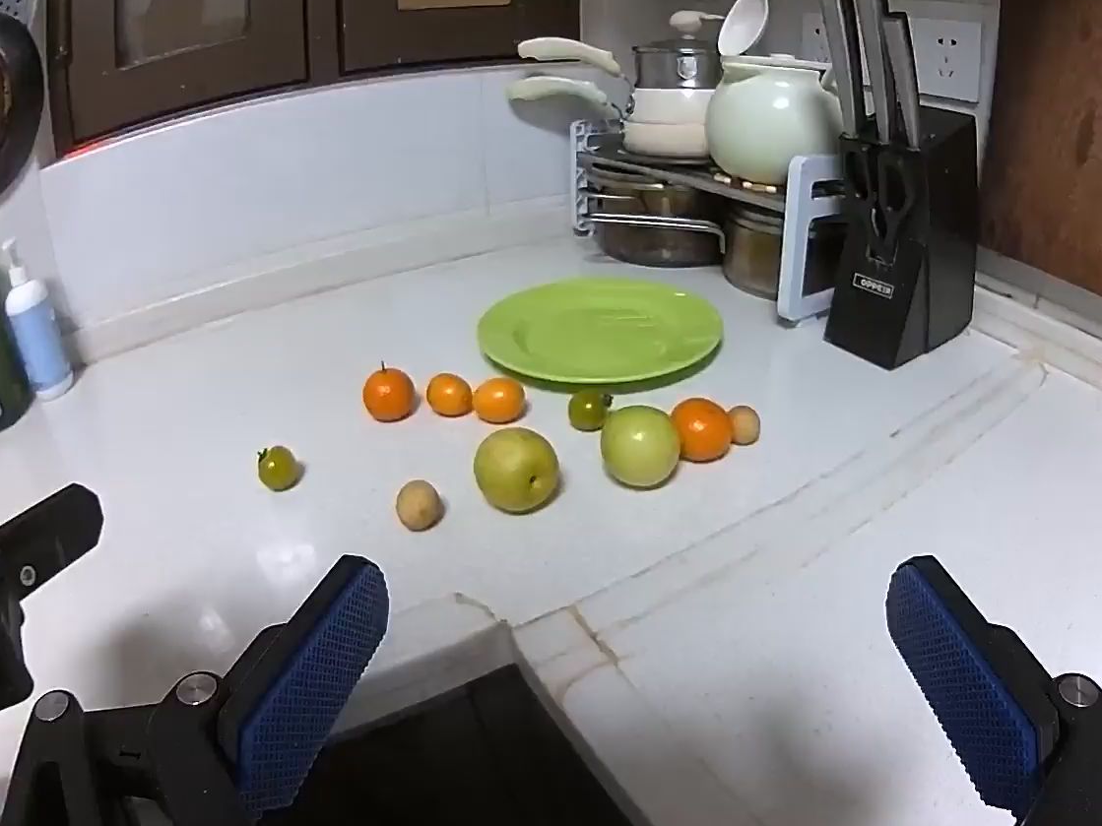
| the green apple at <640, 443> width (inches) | 1.8 |
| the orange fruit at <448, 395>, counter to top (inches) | 1.0 |
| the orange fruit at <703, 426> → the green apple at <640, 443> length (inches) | 2.0 |
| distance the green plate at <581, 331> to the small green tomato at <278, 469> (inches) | 11.8 |
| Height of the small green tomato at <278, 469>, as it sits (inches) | 0.9 |
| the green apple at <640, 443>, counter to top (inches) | 1.7 |
